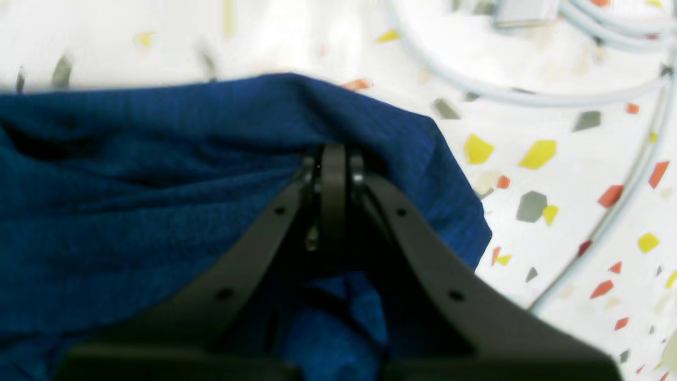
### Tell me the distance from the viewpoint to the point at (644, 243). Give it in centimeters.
13.0 centimetres

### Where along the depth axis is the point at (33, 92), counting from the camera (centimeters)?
10.2 centimetres

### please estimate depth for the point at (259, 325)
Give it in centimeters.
6.3 centimetres

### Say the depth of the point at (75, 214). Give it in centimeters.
11.2 centimetres

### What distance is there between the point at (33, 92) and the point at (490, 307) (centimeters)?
15.6 centimetres

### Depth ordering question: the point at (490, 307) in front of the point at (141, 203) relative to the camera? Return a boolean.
true

